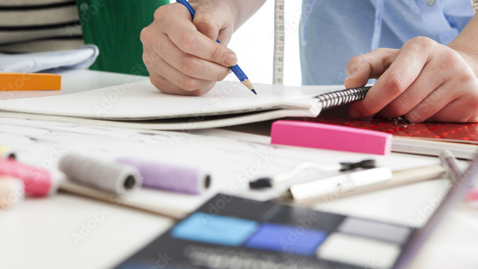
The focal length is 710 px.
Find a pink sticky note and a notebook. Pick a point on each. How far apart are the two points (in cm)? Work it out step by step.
Pink sticky note: at (330, 137), depth ≈ 48.3 cm
Notebook: at (173, 108), depth ≈ 54.8 cm
Offset across the image ≈ 11.7 cm
Depth offset = 54.8 - 48.3 = 6.5 cm
Straight-line distance = √(offset across the image² + depth offset²) = √(11.7² + 6.5²) = 13.4 cm
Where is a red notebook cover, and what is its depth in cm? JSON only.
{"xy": [437, 132], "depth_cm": 52.2}
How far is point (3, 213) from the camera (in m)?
0.37
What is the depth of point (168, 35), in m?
0.65
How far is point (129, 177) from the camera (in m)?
0.39
